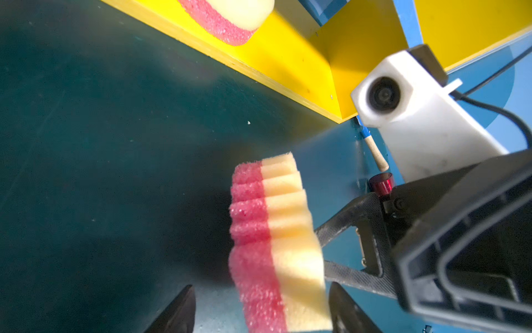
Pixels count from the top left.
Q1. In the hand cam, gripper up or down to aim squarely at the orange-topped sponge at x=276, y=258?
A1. Up

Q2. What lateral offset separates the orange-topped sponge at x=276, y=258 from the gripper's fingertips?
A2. 0.3 inches right

